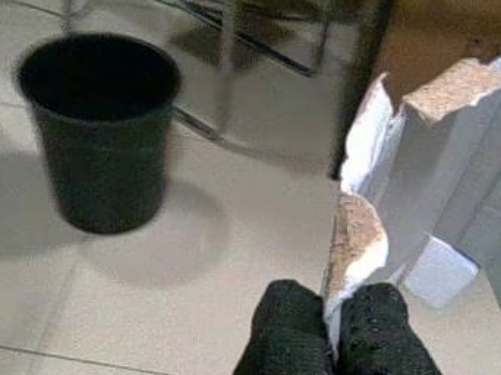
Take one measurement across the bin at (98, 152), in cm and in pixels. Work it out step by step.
Real size ≈ 32.1 cm
Opposite edges: (98, 34), (98, 233)
Size in the image = 233 − 34 = 199 px
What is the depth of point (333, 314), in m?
0.080
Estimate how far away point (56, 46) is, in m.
0.929
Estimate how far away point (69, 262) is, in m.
0.956
